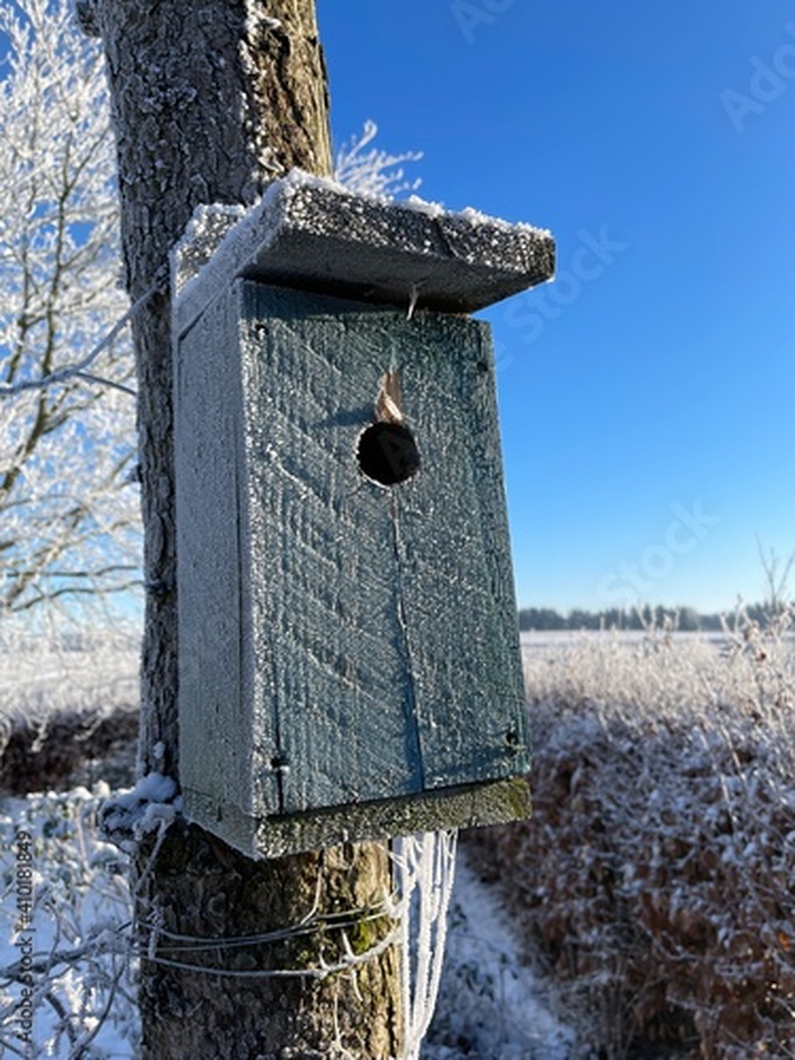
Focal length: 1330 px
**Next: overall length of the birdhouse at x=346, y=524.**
~30.5 centimetres

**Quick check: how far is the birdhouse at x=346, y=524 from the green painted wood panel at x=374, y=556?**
~2.0 centimetres

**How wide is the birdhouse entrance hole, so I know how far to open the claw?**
~3.2 centimetres

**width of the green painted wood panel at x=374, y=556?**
~12.3 centimetres

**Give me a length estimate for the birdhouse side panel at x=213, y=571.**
~25.3 centimetres

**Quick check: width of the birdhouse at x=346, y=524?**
~15.3 centimetres

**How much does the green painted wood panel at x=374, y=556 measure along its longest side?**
~23.3 centimetres

